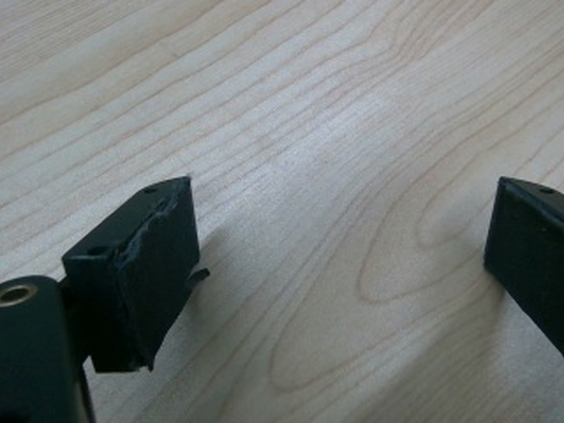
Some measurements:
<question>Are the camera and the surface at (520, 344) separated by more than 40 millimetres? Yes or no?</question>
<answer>Yes.</answer>
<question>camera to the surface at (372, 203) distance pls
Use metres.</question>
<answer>~0.107 metres.</answer>
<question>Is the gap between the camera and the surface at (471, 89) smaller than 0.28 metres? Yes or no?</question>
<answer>Yes.</answer>
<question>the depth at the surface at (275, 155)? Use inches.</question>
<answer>~4.6 inches.</answer>
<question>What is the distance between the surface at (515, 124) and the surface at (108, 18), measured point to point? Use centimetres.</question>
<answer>~14.7 centimetres.</answer>
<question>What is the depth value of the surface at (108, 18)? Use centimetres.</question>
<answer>~14.6 centimetres.</answer>
